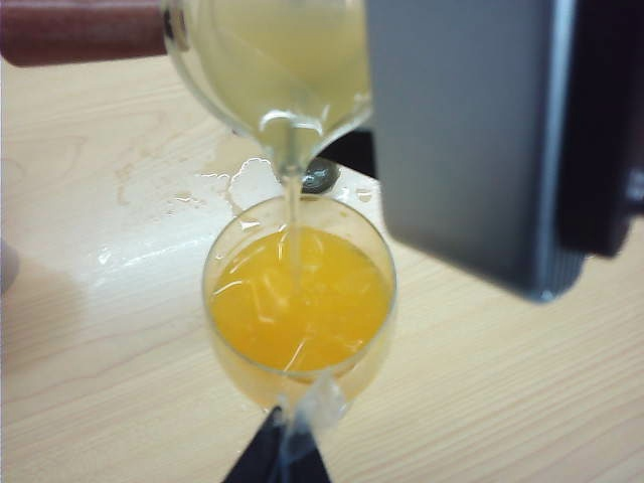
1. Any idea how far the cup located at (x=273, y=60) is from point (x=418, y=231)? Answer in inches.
3.3
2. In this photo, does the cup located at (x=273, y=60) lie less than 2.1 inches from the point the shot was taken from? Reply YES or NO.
NO
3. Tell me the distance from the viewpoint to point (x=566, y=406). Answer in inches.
12.9
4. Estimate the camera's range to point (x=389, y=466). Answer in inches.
12.1
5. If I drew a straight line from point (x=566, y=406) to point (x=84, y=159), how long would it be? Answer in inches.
17.2
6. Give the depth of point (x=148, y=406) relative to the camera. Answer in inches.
12.5
